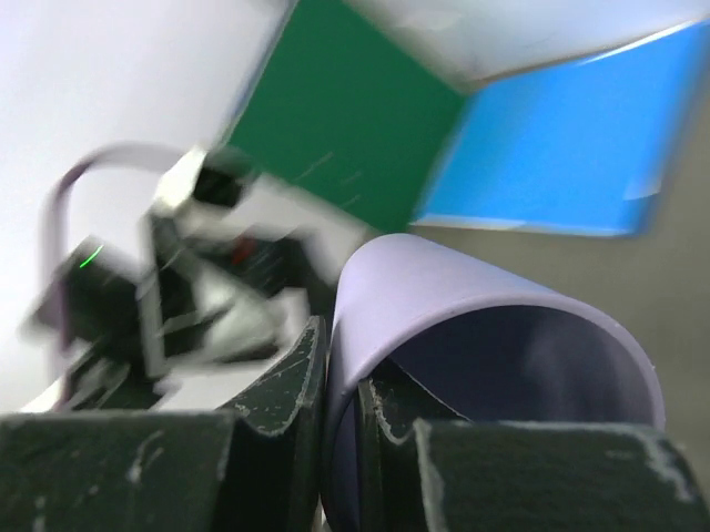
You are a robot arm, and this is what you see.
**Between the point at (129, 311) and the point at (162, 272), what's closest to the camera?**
The point at (162, 272).

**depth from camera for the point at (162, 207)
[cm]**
Roughly 32.9 cm.

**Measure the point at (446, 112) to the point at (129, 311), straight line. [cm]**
Roughly 59.2 cm.

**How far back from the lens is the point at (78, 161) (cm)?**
Roughly 66.2 cm.

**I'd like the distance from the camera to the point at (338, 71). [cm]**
Roughly 62.3 cm.

